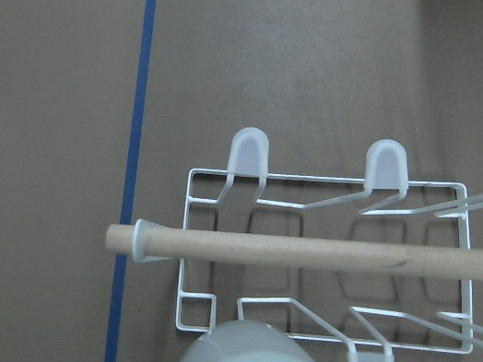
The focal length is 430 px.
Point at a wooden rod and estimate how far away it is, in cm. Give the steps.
Location: (430, 262)
Opposite edges: (325, 269), (327, 239)
Span in pixels = √((327 - 325)² + (269 - 239)²) = 30 px
Real span ≈ 1.3 cm
Distance from the camera = focal length · real span / span in pixels = 430 · 1.3 / 30 = 18.6 cm
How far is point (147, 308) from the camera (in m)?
0.356
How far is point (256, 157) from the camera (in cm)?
21.6
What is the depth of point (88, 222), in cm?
37.4
